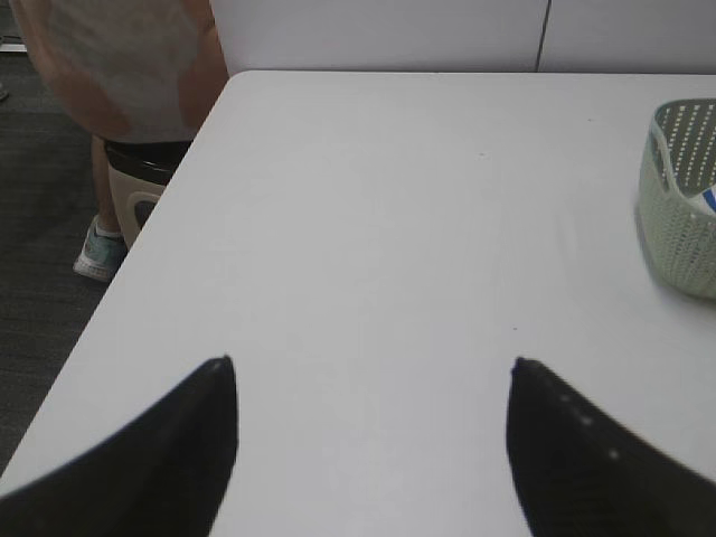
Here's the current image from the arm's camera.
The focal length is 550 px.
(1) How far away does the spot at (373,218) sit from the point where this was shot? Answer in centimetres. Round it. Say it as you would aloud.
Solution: fifty-one centimetres
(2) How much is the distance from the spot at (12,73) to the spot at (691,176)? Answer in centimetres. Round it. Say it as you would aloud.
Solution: two hundred twenty-five centimetres
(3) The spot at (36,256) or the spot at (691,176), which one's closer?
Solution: the spot at (691,176)
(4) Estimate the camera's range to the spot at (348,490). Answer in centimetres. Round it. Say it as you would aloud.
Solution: thirty-four centimetres
